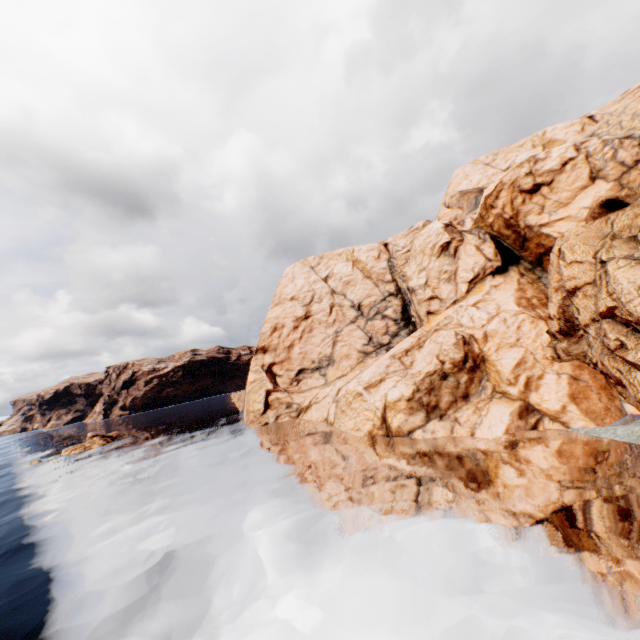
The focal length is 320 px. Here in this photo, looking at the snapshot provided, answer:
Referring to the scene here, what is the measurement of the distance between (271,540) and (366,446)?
1285 centimetres

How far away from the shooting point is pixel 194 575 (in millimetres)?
14680

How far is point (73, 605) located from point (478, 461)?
22345mm

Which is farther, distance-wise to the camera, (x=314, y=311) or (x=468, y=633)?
(x=314, y=311)

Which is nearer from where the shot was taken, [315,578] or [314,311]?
[315,578]

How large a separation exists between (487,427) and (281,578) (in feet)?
61.0

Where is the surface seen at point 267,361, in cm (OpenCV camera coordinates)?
(-910, 719, 5544)

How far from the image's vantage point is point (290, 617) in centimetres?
1130

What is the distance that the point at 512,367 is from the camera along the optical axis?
27250 mm

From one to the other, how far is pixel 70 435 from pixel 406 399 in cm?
7907

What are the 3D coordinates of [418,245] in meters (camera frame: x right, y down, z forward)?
(14.36, -10.86, 46.66)

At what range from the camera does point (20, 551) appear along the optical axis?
66.9 ft

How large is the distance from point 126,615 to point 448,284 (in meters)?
40.0

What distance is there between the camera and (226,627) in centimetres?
1140

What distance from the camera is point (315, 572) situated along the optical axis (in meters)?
13.3

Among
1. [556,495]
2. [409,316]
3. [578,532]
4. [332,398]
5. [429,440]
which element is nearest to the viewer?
[578,532]

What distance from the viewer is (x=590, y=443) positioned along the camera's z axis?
2008cm

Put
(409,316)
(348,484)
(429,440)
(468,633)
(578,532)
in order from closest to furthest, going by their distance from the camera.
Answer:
(468,633) < (578,532) < (348,484) < (429,440) < (409,316)

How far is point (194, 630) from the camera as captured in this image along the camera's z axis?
11.6 meters

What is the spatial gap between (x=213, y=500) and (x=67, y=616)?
30.8ft

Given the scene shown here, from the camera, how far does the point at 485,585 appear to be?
11094 millimetres

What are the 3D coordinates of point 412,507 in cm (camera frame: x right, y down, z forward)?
(484, 981, 1675)

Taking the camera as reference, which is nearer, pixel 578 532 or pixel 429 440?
pixel 578 532
